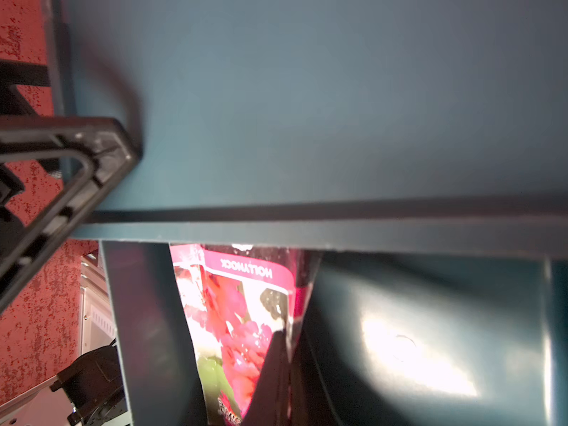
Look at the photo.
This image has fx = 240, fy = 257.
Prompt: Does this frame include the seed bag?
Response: Yes

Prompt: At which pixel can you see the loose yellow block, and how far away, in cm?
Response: I can't find the loose yellow block in this picture.

